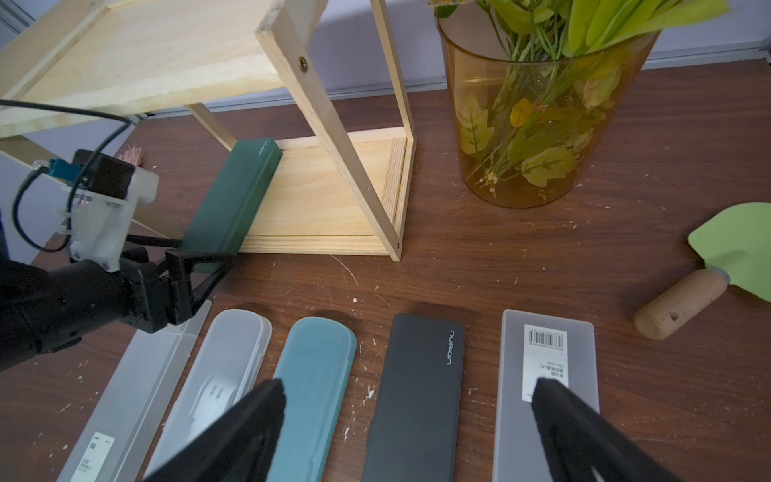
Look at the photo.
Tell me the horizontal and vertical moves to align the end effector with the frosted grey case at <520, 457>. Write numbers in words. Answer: Right: nine centimetres, down: thirteen centimetres
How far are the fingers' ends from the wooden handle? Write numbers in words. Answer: Twenty-six centimetres
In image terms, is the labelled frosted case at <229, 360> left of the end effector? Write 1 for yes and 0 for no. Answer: 1
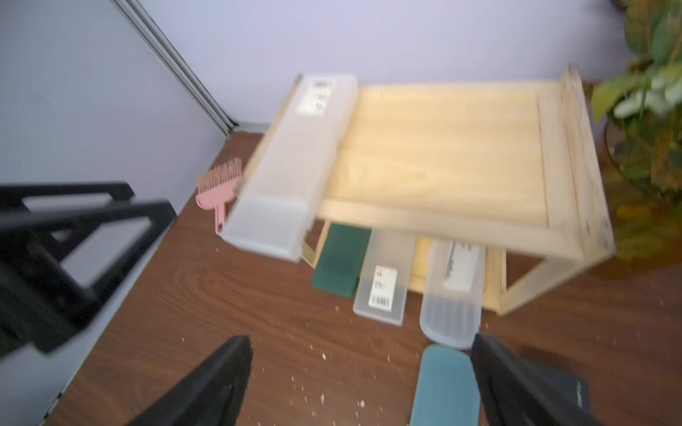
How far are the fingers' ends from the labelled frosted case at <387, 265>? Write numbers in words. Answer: Twenty-nine centimetres
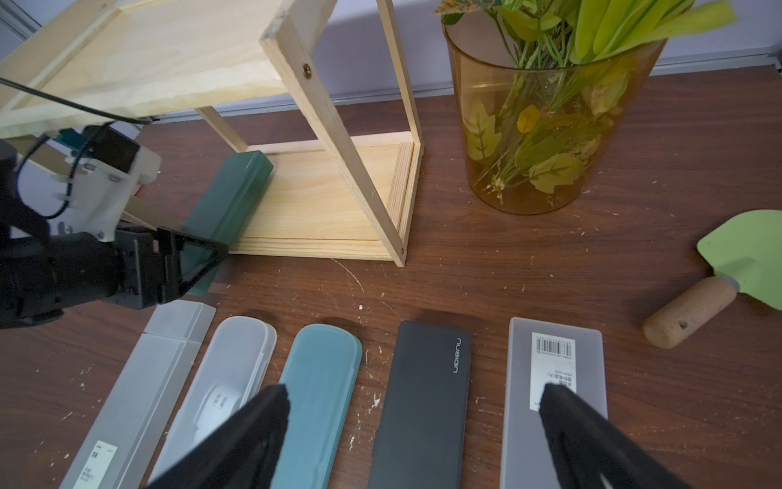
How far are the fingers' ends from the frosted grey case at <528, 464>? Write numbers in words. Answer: Seventeen centimetres
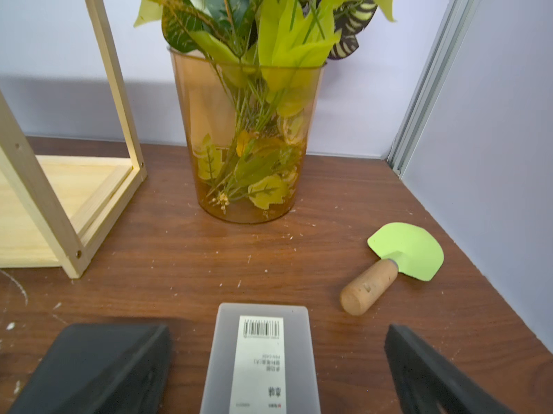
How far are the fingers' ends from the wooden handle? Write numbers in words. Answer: Thirteen centimetres
